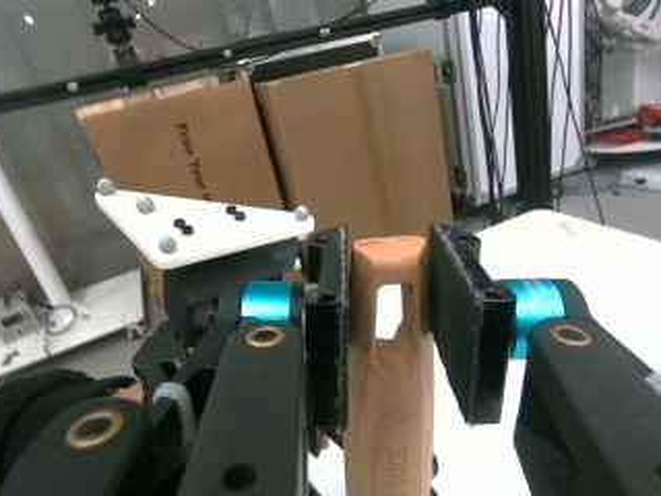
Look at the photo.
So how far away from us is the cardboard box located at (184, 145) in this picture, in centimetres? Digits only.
151.3

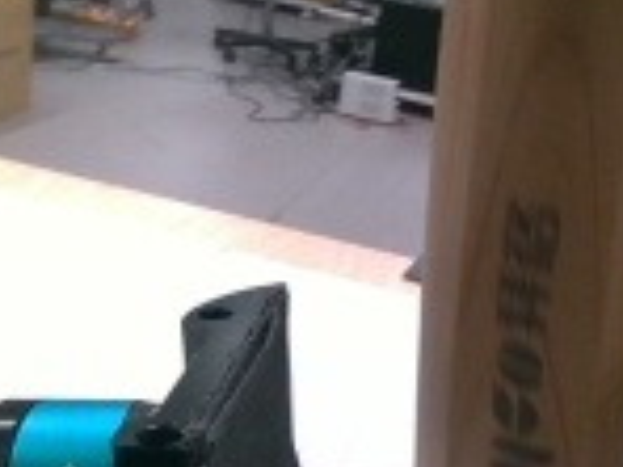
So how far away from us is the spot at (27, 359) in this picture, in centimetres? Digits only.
42.6

